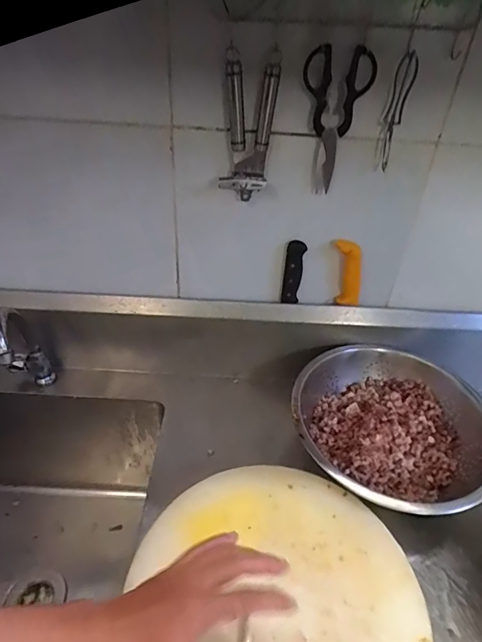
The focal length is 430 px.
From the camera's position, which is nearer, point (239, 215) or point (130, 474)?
point (239, 215)

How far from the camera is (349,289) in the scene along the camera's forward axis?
779 mm

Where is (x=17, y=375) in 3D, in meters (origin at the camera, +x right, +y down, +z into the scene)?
(-0.481, 0.118, 0.926)

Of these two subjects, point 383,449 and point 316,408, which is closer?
point 383,449

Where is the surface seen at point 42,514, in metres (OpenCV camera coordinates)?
(-0.486, 0.475, 1.058)

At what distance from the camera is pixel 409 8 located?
1.694 ft

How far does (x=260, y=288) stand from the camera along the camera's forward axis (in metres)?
0.852

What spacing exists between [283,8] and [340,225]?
1.085 ft

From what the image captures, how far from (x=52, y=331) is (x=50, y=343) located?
0.033 metres

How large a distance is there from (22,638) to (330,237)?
659 millimetres

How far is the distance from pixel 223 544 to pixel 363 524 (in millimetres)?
266

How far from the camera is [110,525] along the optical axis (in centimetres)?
104.7

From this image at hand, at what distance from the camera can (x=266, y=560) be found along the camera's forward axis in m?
0.410

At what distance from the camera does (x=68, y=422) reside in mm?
964

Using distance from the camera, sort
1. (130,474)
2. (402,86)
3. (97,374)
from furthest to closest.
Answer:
(130,474) → (97,374) → (402,86)

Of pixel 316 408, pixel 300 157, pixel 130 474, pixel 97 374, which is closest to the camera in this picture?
pixel 300 157

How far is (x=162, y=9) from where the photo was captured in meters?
0.436

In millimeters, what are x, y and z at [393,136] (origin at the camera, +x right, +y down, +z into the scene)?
(218, -264, 617)

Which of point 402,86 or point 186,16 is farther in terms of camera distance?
point 402,86

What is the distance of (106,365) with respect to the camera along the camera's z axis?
0.930m

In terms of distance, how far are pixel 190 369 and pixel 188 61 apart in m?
0.580

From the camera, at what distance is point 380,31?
53.3 cm

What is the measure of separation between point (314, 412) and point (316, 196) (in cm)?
38.3
